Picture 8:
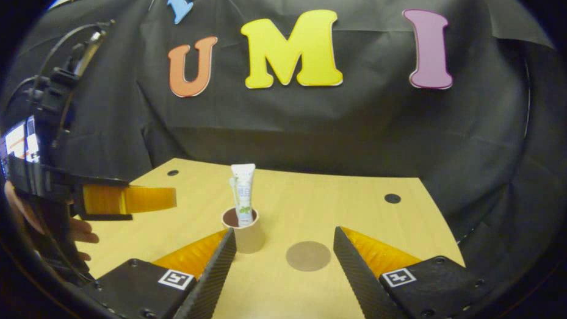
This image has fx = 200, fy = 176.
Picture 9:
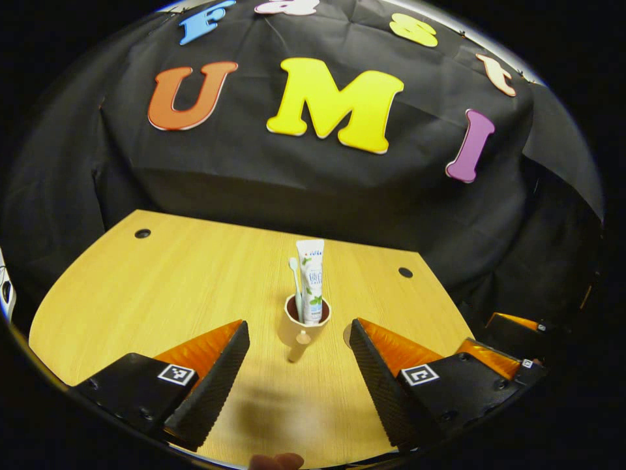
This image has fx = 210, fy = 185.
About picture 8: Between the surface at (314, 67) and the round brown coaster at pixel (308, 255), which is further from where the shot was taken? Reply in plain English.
The surface at (314, 67) is further away.
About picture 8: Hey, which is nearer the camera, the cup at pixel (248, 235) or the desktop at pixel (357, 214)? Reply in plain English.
The cup is in front.
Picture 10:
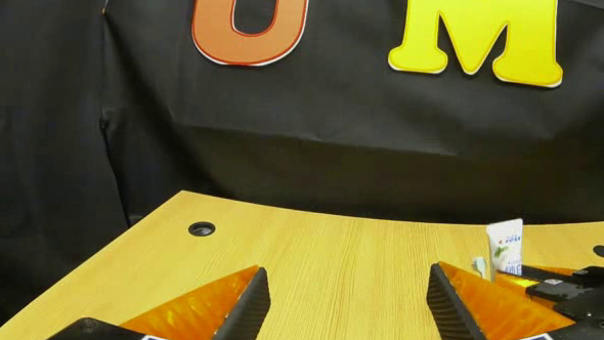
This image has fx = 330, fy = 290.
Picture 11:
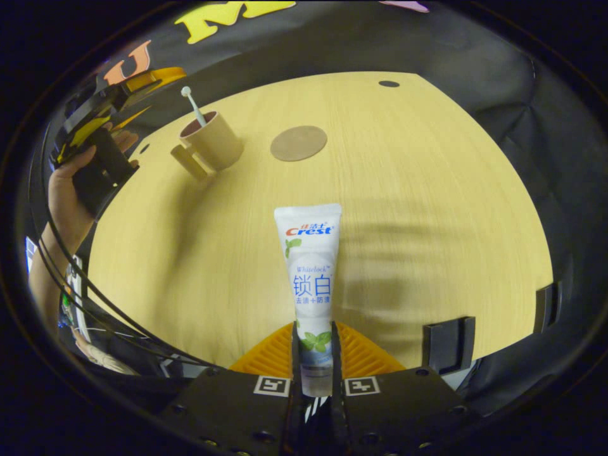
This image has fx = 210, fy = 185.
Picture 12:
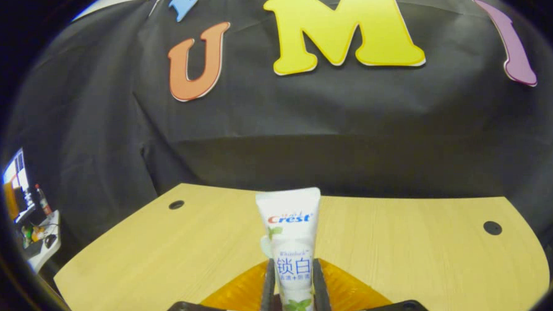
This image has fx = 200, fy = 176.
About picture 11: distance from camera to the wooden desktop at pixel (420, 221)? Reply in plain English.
That's 0.202 m.
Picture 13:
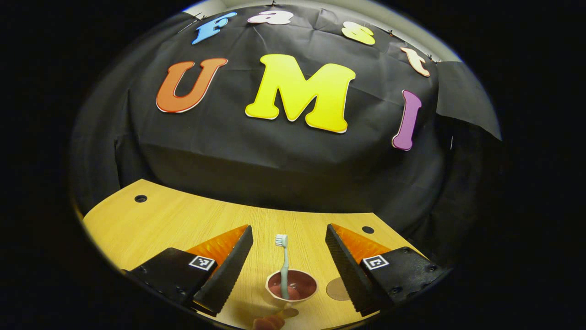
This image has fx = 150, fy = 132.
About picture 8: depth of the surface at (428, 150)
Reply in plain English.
Roughly 0.563 m from the viewpoint.
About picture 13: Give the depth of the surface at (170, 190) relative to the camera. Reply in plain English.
The surface at (170, 190) sits about 0.400 m away.
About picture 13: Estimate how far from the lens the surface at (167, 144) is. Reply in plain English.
It's roughly 0.375 m from the lens.
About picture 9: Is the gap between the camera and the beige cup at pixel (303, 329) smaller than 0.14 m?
Nope
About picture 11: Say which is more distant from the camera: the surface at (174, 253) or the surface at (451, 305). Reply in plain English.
The surface at (174, 253) is deeper.
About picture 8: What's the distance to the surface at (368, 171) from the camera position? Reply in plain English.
Roughly 0.682 m from the viewpoint.
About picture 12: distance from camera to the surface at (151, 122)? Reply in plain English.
I'd estimate 0.784 m.
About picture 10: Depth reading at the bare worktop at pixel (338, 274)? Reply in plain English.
The camera is 0.481 m from the bare worktop at pixel (338, 274).
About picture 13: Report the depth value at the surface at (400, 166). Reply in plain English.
It's 0.512 m away.
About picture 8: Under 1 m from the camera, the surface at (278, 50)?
Yep
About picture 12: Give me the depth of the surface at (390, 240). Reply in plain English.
Roughly 0.311 m from the viewpoint.
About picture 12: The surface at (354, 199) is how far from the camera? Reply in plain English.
0.487 m.
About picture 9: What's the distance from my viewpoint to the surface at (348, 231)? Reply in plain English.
Depth: 0.670 m.
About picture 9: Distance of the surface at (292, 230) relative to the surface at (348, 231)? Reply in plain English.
My estimate is 0.181 m.
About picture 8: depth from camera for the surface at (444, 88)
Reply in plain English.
Roughly 0.430 m from the viewpoint.
